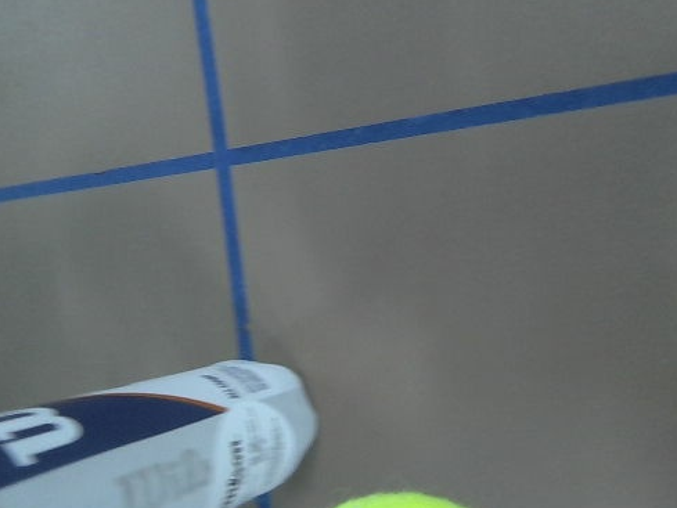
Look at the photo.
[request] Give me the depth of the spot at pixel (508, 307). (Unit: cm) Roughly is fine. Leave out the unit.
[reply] 33
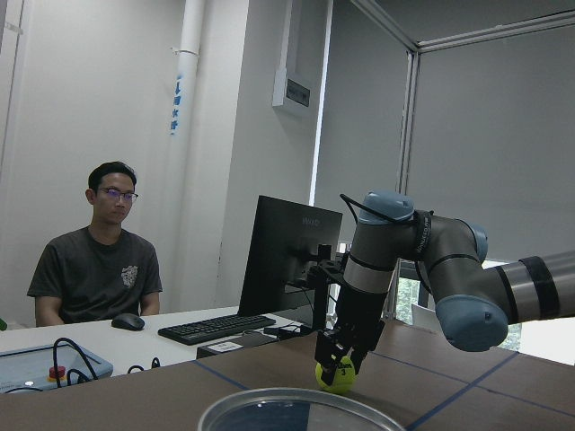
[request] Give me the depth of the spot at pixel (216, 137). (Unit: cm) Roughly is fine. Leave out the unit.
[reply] 246
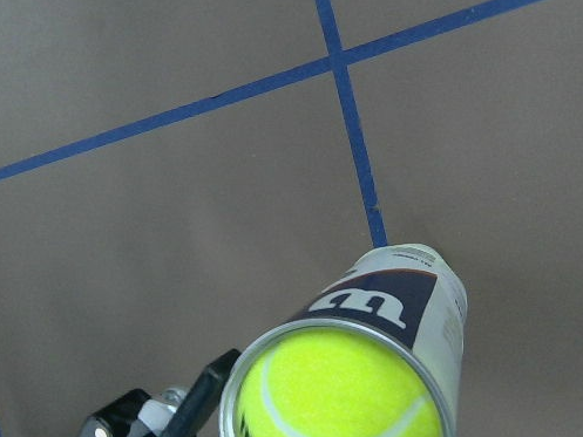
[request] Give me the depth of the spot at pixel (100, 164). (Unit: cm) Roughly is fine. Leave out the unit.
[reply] 44
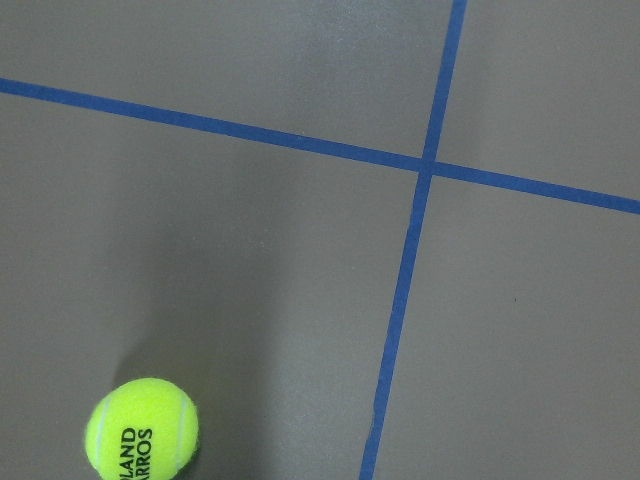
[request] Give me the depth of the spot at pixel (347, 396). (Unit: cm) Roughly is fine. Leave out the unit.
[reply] 34
